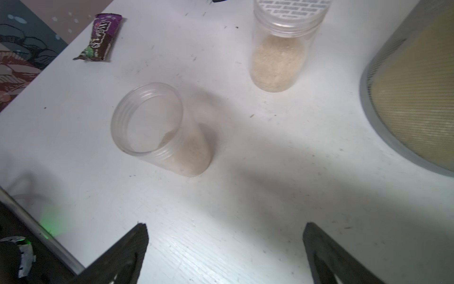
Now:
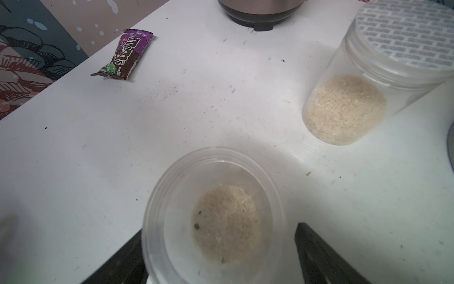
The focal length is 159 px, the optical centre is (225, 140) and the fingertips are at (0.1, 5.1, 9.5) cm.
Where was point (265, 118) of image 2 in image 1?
[220, 78]
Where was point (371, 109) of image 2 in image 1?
[293, 58]
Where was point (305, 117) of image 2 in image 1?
[250, 72]
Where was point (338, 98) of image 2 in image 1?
[271, 53]
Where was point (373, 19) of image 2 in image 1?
out of view
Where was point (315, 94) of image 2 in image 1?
[256, 52]
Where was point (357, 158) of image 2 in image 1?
[290, 100]
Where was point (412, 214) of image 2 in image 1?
[324, 134]
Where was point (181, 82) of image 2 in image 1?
[151, 57]
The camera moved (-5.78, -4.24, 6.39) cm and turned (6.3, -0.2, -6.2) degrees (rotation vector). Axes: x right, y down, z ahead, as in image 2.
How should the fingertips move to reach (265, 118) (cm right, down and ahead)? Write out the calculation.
Match in image 1: (220, 78)
Lens distortion: small
Corrected for the turn = (220, 78) rotated by (-6.3, 0.2, 6.2) degrees = (226, 97)
Shift in x = 226 - 265 = -39 px
Pixels from centre = 226 - 225 = 1 px
Depth = (focal length * move right - pixels from centre * move ahead) / shift = (159 * (-5.78) - 1 * 6.39) / (-39) = (-919.02 - 6.39) / (-39) = -925.41 / (-39) = 23.7 cm
Right of the camera: about 6.0 cm
Down from the camera: about -3.0 cm
Offset = (right, down, depth) - fingertips = (6.0, -3.0, 23.7) - (0.1, 5.1, 9.5) = (5.9, -8.1, 14.2) cm
Between the fingers? no
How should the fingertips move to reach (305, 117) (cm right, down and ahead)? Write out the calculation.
Match in image 1: (250, 72)
Lens distortion: small
Corrected for the turn = (250, 72) rotated by (-6.3, 0.2, 6.2) degrees = (256, 95)
Shift in x = 256 - 305 = -49 px
Pixels from centre = 256 - 225 = 31 px
Depth = (focal length * move right - pixels from centre * move ahead) / shift = (159 * (-5.78) - 31 * 6.39) / (-49) = (-919.02 - 198.09) / (-49) = -1117.11 / (-49) = 22.8 cm
Right of the camera: about 11.4 cm
Down from the camera: about -3.1 cm
Offset = (right, down, depth) - fingertips = (11.4, -3.1, 22.8) - (0.1, 5.1, 9.5) = (11.3, -8.2, 13.3) cm
Between the fingers? no
